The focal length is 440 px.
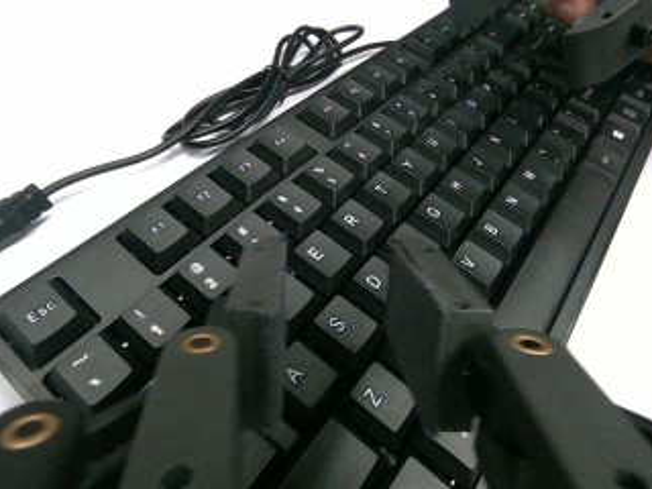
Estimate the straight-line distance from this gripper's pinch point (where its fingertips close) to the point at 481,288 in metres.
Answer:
0.051

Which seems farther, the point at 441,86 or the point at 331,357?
the point at 441,86

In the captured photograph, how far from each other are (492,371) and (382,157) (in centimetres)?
11.3

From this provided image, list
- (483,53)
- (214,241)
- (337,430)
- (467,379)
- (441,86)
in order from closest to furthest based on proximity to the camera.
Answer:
(467,379) < (337,430) < (214,241) < (441,86) < (483,53)

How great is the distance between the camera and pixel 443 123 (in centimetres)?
18.5

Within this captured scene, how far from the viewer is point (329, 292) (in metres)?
0.129

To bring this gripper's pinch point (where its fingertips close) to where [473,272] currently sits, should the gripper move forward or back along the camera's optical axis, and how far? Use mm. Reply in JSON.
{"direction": "forward", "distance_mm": 26}

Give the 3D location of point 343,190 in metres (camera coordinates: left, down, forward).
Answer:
(-0.006, -0.018, 0.151)

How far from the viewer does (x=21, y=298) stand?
107mm

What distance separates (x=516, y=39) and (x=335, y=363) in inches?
8.56

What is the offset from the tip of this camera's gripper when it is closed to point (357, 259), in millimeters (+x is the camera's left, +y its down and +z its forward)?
(-6, -2, 24)

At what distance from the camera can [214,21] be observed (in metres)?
0.246

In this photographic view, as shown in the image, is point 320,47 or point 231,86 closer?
point 231,86

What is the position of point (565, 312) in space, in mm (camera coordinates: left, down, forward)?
(-74, 21, 141)

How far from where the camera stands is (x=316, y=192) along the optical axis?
15.1 cm

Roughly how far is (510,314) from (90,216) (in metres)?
0.141

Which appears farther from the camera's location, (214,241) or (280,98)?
(280,98)

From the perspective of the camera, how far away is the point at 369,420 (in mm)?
108

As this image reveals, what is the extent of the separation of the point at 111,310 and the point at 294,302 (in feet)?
0.160

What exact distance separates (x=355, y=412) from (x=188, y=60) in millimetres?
189

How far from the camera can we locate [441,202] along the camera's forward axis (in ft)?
0.508

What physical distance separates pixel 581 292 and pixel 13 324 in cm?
16.6

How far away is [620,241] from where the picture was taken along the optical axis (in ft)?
0.609

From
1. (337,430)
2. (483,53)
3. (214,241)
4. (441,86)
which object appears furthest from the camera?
(483,53)

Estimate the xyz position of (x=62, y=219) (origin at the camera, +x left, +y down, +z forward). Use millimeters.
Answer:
(92, -9, 148)

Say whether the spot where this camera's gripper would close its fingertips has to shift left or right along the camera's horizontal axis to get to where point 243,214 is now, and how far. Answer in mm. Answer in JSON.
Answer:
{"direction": "left", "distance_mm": 30}

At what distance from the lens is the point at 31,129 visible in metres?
0.171
